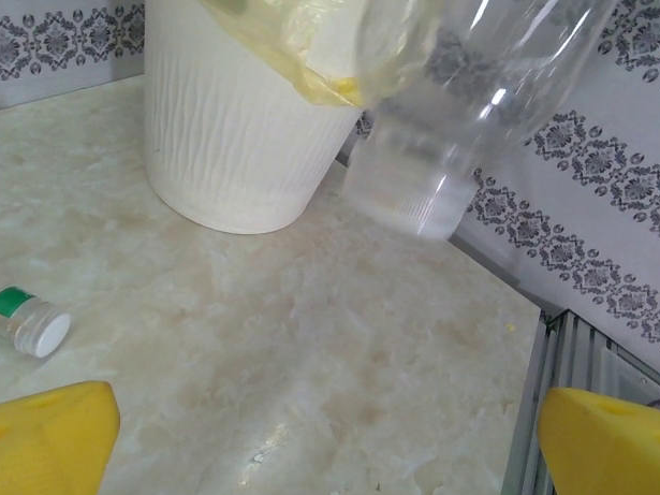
further back: pixel <277, 85> or pixel <299, 379>: pixel <299, 379>
pixel <377, 326> depth: 19.6 inches
pixel <71, 329> range from camera: 14.3 inches
